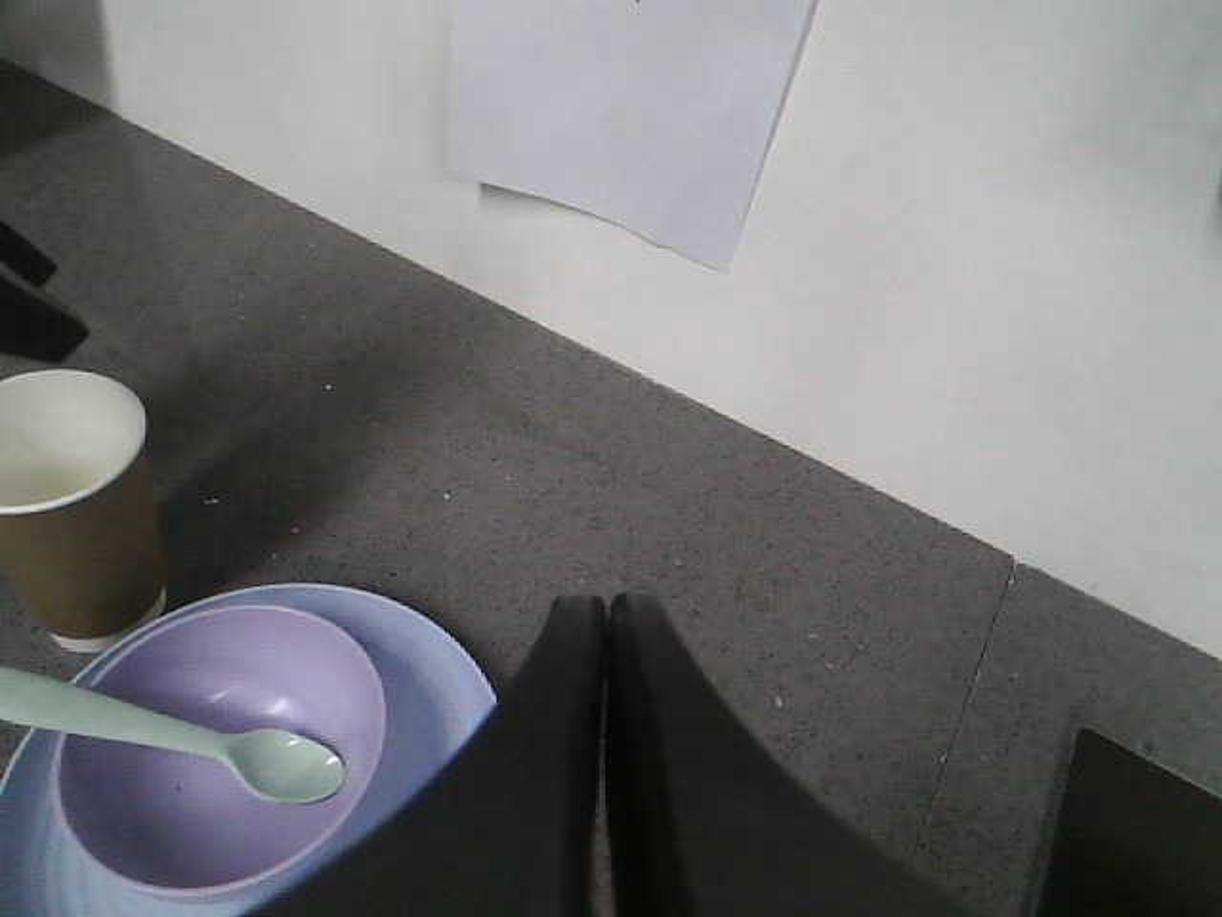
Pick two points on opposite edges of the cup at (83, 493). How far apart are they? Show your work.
True size: about 14.3 cm
Edge pixels: (83, 371), (83, 650)
Apparent size = 650 - 371 = 279 px
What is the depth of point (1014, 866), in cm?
47.8
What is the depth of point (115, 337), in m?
0.65
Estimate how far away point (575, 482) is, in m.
0.62
